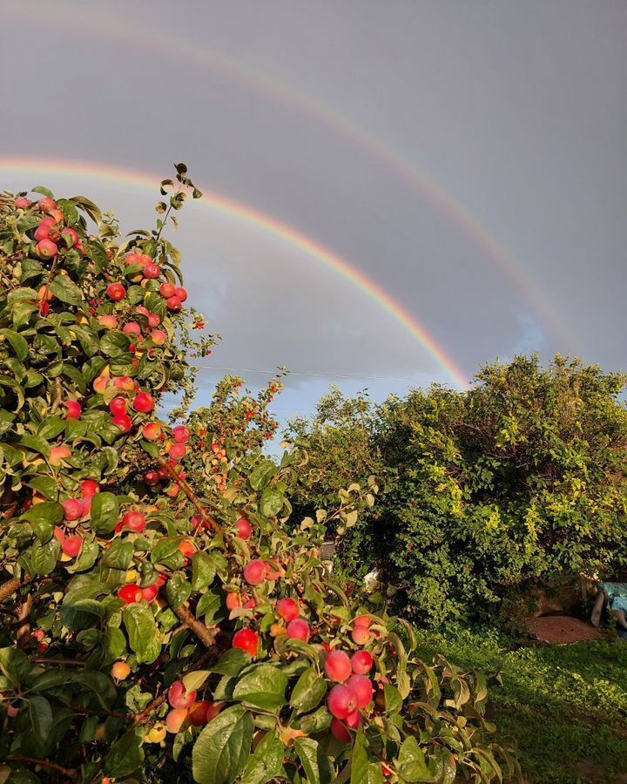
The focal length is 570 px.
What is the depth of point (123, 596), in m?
0.925
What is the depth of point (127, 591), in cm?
92.4
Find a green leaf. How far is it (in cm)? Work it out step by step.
Pixel: (262, 688)
Endpoints: (233, 692), (286, 685)
Span in pixels = sqrt((286 - 233)^2 + (692 - 685)^2) = 53 px
Actual span ≈ 7.5 cm
Depth = focal length * actual span / span in pixels = 570 * 7.5 / 53 = 80.7 cm
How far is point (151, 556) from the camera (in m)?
0.917
